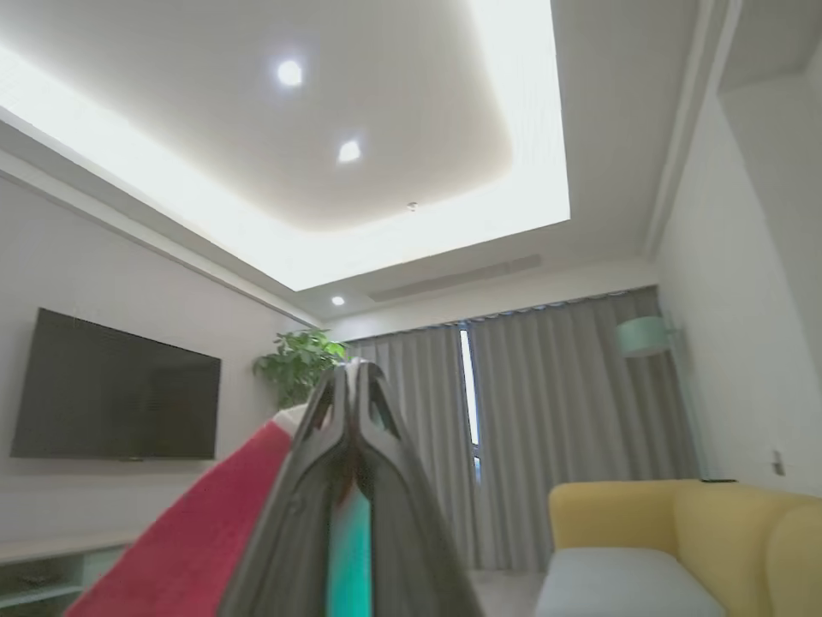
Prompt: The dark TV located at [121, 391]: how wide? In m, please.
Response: About 0.691 metres, judging by the image.

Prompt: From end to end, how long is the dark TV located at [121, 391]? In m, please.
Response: Estimated 1.127 metres.

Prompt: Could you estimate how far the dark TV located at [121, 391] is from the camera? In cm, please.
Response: I'd say 231.7 centimetres.

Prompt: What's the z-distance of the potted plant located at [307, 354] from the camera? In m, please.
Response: Looks like 3.382 metres.

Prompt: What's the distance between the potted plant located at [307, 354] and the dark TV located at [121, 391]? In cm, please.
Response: About 142.2 centimetres, straight-line.

